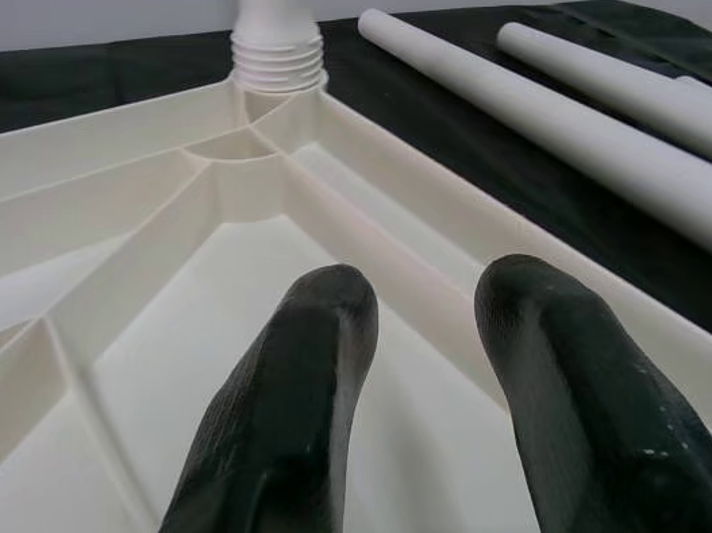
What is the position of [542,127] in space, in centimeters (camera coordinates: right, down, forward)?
(11.3, -8.4, 32.6)

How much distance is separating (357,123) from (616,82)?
0.219 m

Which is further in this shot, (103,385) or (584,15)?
(584,15)

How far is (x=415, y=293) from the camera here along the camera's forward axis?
21.5 cm

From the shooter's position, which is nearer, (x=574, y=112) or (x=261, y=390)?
(x=261, y=390)

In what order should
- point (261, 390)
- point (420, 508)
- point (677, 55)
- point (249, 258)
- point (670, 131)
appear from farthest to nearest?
point (677, 55)
point (670, 131)
point (249, 258)
point (420, 508)
point (261, 390)

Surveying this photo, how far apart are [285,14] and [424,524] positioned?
0.235 m

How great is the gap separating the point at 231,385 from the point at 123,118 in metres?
0.227

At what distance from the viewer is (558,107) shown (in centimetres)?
32.2

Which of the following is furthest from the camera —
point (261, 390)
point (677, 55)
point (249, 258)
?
point (677, 55)

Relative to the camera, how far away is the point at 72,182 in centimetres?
23.4

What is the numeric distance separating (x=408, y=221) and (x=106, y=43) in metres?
0.304

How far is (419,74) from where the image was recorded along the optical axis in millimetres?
422

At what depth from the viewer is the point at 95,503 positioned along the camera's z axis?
158 millimetres

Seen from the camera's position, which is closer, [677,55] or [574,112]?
[574,112]

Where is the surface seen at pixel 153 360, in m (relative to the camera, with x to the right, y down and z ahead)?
(-0.071, 0.033, 0.199)

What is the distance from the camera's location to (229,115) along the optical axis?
287 mm

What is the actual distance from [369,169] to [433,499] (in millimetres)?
167

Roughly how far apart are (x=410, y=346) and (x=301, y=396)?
0.146 m

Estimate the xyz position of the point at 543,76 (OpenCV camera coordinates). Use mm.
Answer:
(157, -159, 448)

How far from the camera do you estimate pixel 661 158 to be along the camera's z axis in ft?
0.896

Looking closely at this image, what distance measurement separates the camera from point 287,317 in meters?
0.076

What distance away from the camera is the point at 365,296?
93 millimetres
